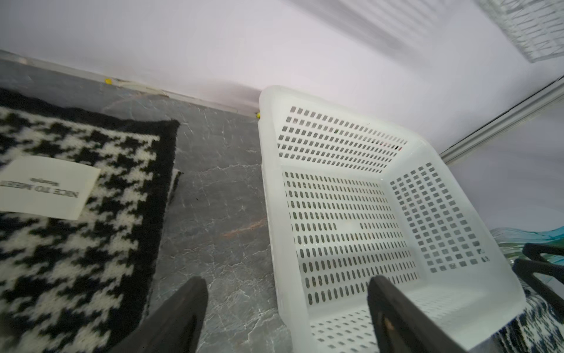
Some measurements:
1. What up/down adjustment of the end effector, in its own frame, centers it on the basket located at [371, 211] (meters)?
down by 0.124
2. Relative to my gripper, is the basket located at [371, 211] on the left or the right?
right
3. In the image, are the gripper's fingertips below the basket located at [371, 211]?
yes
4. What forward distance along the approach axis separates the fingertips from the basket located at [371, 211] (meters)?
0.219
